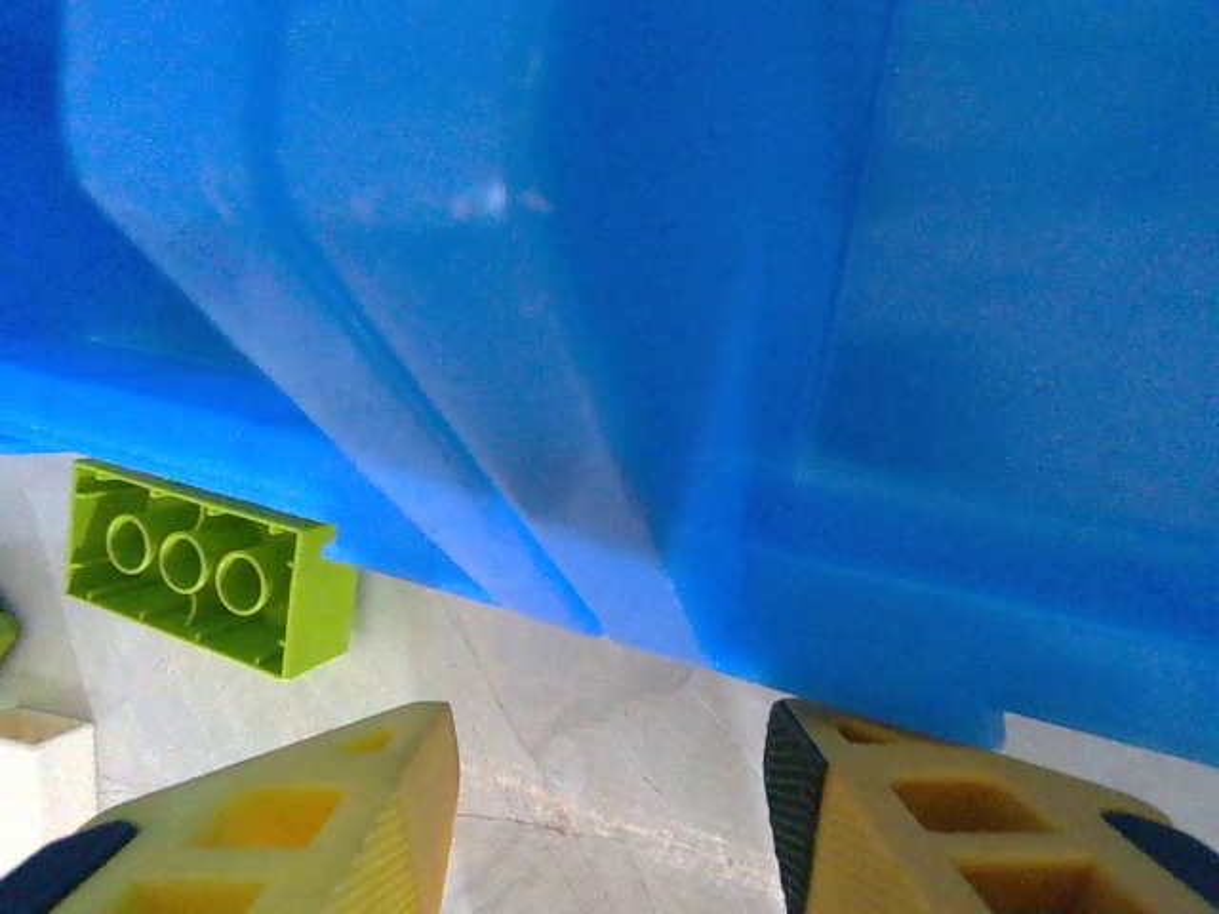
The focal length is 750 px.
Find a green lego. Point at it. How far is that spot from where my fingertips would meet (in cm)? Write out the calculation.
Where the fingertips would meet: at (612, 741), depth ≈ 9.3 cm
Green lego: at (231, 576), depth ≈ 15.2 cm
Ahead = object depth − fingertip depth = 15.2 − 9.3 = 5.9 cm
Right of the fingertips ≈ -7.7 cm
Down from the fingertips ≈ -1.1 cm
Total distance = √(ahead² + right² + down²) = √(5.9² + (-7.7)² + (-1.1)²) = 9.8 cm
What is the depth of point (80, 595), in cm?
16.4
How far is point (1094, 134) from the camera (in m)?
0.109
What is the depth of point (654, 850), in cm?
14.6
